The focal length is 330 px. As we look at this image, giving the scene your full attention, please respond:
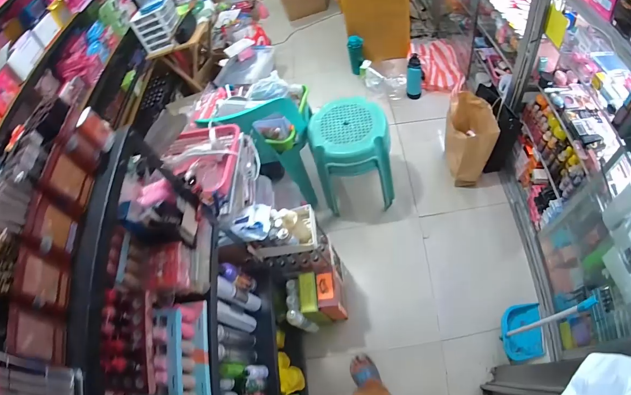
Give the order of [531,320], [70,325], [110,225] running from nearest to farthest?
[70,325]
[110,225]
[531,320]

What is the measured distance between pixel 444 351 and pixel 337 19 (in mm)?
2440

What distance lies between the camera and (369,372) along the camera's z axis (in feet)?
3.98

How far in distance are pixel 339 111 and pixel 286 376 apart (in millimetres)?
1059

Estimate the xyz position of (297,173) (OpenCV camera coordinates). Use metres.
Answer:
(-0.083, -0.108, 1.492)

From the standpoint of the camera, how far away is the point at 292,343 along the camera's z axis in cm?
127.8

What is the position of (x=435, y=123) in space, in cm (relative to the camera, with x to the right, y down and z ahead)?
(65.4, -41.3, 171.0)

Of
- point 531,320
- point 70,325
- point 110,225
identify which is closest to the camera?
point 70,325

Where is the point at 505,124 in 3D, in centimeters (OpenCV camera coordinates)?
(84.5, -33.6, 128.5)

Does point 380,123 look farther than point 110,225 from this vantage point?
Yes

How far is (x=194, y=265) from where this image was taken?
2.136 feet

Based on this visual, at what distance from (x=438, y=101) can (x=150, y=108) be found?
6.056 ft

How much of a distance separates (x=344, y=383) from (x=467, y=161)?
1.11 metres

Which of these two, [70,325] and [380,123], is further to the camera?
[380,123]

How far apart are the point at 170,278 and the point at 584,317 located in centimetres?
144.3

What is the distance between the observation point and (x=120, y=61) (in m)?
1.60

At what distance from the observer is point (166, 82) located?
1981 millimetres

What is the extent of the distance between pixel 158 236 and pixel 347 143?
813 millimetres

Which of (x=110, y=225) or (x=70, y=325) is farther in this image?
(x=110, y=225)

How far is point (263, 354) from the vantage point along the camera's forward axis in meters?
0.97

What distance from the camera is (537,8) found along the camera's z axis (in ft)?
2.88

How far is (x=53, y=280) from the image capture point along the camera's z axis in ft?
1.05

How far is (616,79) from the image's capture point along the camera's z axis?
2.384 feet
